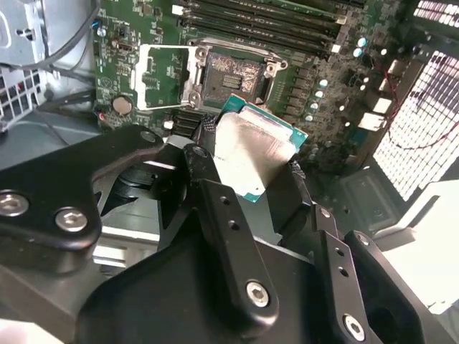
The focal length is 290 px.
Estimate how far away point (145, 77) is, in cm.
29.9
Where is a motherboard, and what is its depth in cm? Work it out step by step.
Location: (298, 57)
Endpoints: (97, 86), (374, 86)
Span in pixels = 374 − 97 = 277 px
Actual span ≈ 29.5 cm
Distance from the camera = focal length × actual span ÷ span in pixels = 290 × 29.5 ÷ 277 = 30.9 cm
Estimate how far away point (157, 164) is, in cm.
10.3
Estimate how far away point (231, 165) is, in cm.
15.0
